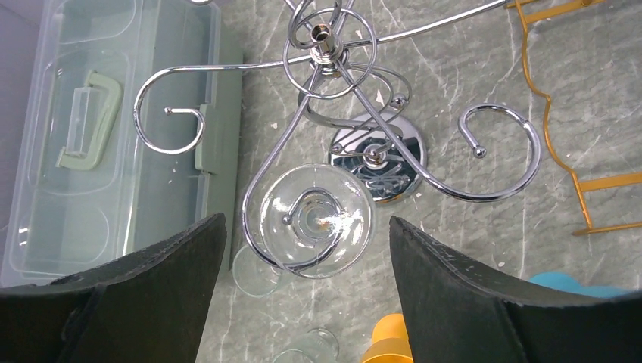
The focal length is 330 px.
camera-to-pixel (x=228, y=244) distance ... 0.525 m
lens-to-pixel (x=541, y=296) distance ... 0.064 m
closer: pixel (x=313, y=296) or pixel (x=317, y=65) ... Pixel (x=317, y=65)
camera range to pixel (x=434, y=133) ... 0.485 m
